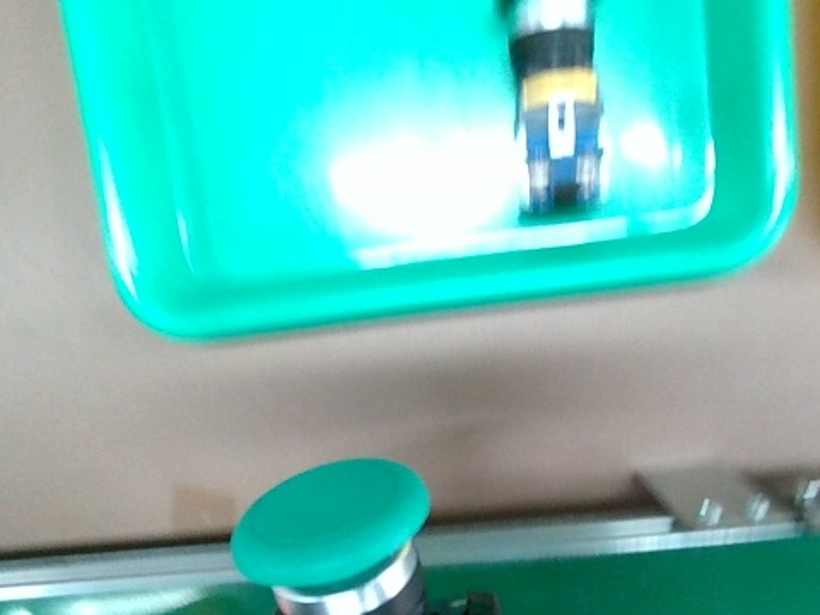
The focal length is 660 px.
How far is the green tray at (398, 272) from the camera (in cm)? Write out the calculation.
Actual size ~ 25.4 cm
Opposite edges: (89, 161), (798, 161)
Size in the image = 798 - 89 = 709 px
Depth = focal length * actual size / size in the image = 660 * 25.4 / 709 = 23.6 cm
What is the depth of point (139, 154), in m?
0.255
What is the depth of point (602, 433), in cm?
27.1
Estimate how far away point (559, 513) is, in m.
0.278
